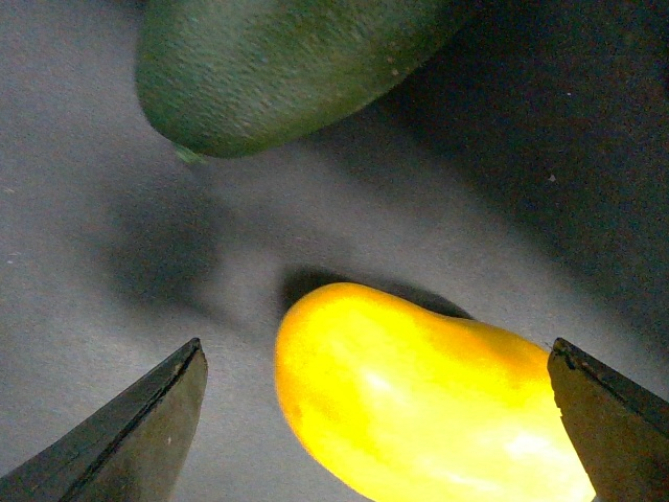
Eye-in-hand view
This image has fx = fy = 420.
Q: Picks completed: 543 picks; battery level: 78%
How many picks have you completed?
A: 543 picks
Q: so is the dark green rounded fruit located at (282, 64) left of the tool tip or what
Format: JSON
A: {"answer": true}
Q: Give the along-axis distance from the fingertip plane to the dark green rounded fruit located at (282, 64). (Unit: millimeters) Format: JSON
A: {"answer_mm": 10}
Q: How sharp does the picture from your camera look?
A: Slightly soft and grainy.
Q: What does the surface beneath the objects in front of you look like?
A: It is a plain, dark grey surface with small specks on it.
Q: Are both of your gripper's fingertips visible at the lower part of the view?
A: Yes, one is at the lower left and the other at the lower right.
